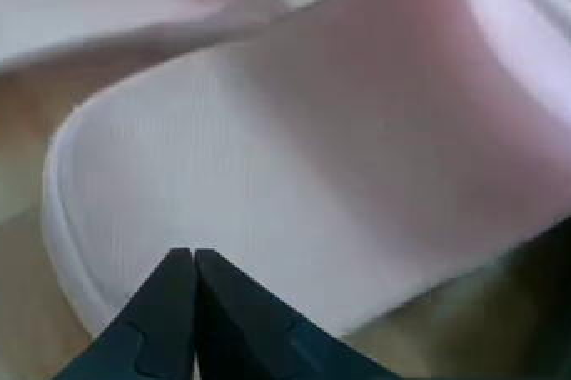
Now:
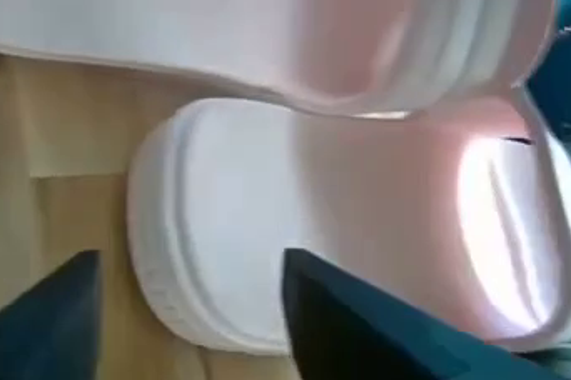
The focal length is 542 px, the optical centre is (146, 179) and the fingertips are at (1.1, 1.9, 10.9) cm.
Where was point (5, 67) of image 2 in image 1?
out of view
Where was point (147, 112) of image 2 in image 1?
[54, 114]
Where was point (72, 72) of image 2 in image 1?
out of view
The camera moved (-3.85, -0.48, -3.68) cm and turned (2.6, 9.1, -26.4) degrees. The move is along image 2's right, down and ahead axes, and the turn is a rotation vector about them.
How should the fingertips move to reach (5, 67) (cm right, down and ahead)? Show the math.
In image 1: out of view, so can't triangulate
Estimated depth ≈ 16.3 cm
Right of the camera = (x - centre x) * depth / focal length = (5 - 146) * 16.3 / 542 = -4.2 cm
Down from the camera = (y - centre y) * depth / focal length = (67 - 179) * 16.3 / 542 = -3.4 cm
Offset = (right, down, depth) - fingertips = (-4.2, -3.4, 16.3) - (1.1, 1.9, 10.9) = (-5.3, -5.3, 5.4) cm
Between the fingers? no
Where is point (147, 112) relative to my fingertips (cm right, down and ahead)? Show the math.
In image 1: (54, 114)
Lens distortion: small
With the camera's turn undone = (54, 114) rotated by (-2.6, -9.1, 26.4) degrees = (1, 81)
Parallax in x = 1 - 147 = -146 px
Pixels from centre = 1 - 146 = -145 px
Depth = (focal length * move right - pixels from centre * move ahead) / parallax = (542 * (-3.85) - (-145) * (-3.68)) / (-146) = (-2086.7 - 533.6) / (-146) = -2620.3 / (-146) = 17.9 cm
Right of the camera = (x - centre x) * depth / focal length = (147 - 146) * 17.9 / 542 = 0.0 cm
Down from the camera = (y - centre y) * depth / focal length = (112 - 179) * 17.9 / 542 = -2.2 cm
Offset = (right, down, depth) - fingertips = (0.0, -2.2, 17.9) - (1.1, 1.9, 10.9) = (-1.1, -4.1, 7.0) cm
Between the fingers? no
